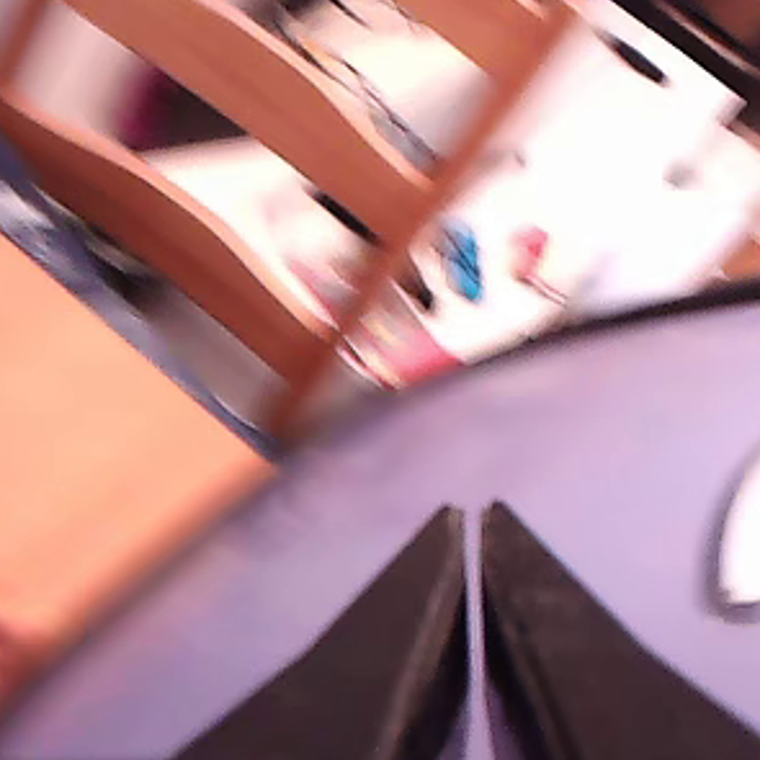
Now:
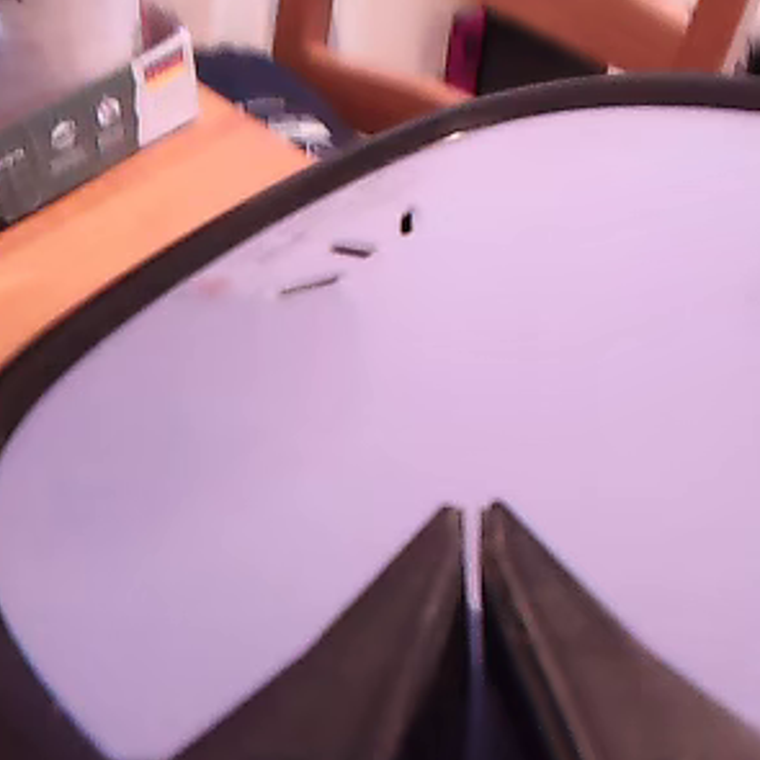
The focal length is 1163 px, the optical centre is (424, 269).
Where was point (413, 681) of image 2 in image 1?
on the gripper
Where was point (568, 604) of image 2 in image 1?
on the gripper
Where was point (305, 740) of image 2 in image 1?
on the gripper
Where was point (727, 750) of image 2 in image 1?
on the gripper
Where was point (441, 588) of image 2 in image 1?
on the gripper
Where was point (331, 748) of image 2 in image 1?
on the gripper
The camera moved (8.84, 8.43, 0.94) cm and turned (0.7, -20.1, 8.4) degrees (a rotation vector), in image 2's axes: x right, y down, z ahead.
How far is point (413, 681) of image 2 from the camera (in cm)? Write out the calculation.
Match in image 1: it moves with the camera, so can't triangulate
Estimated depth ≈ 9.2 cm
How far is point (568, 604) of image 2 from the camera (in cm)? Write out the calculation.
Match in image 1: it moves with the camera, so can't triangulate
Estimated depth ≈ 10.4 cm
